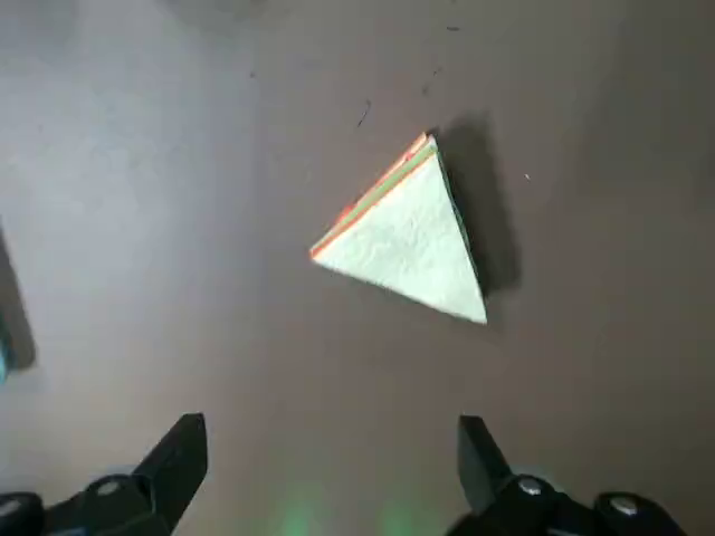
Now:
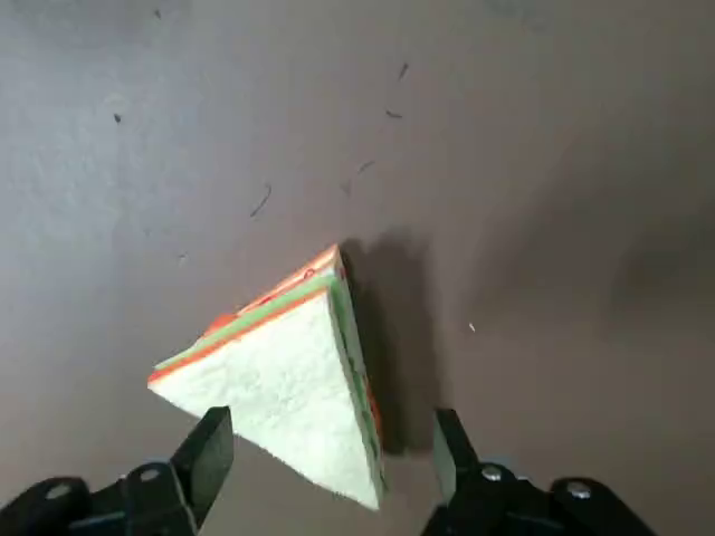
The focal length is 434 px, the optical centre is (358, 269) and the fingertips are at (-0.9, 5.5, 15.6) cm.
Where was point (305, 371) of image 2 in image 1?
[426, 217]
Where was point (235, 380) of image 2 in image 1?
[377, 237]
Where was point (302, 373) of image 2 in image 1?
[424, 219]
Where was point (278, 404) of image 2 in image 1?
[409, 249]
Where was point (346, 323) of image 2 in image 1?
[446, 180]
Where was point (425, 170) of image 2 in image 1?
[480, 65]
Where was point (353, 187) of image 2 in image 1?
[430, 88]
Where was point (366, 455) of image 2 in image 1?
[474, 276]
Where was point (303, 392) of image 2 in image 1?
[425, 234]
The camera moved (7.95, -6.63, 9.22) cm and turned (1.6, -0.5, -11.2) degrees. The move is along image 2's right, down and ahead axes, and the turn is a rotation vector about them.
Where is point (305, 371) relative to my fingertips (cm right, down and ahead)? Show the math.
Same point in image 1: (426, 217)
Lens distortion: small
Corrected for the turn = (426, 217) rotated by (-1.6, 0.5, 11.2) degrees = (437, 244)
Shift in x = 437 - 305 = 132 px
Pixels from centre = 437 - 358 = 79 px
Depth = (focal length * move right - pixels from centre * move ahead) / shift = (434 * 7.95 - 79 * 9.22) / 132 = (3450.3 - 728.38) / 132 = 2721.92 / 132 = 20.6 cm
Right of the camera = (x - centre x) * depth / focal length = (305 - 358) * 20.6 / 434 = -2.5 cm
Down from the camera = (y - centre y) * depth / focal length = (371 - 269) * 20.6 / 434 = 4.8 cm
Offset = (right, down, depth) - fingertips = (-2.5, 4.8, 20.6) - (-0.9, 5.5, 15.6) = (-1.6, -0.7, 5.0) cm
Is that point where the fingertips would close? no
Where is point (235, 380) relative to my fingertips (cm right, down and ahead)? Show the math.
Same point in image 1: (377, 237)
Lens distortion: small
Corrected for the turn = (377, 237) rotated by (-1.6, 0.5, 11.2) degrees = (385, 254)
Shift in x = 385 - 235 = 150 px
Pixels from centre = 385 - 358 = 27 px
Depth = (focal length * move right - pixels from centre * move ahead) / shift = (434 * 7.95 - 27 * 9.22) / 150 = (3450.3 - 248.94) / 150 = 3201.36 / 150 = 21.3 cm
Right of the camera = (x - centre x) * depth / focal length = (235 - 358) * 21.3 / 434 = -6.0 cm
Down from the camera = (y - centre y) * depth / focal length = (380 - 269) * 21.3 / 434 = 5.4 cm
Offset = (right, down, depth) - fingertips = (-6.0, 5.4, 21.3) - (-0.9, 5.5, 15.6) = (-5.1, -0.1, 5.7) cm
Is that point where the fingertips would close? no
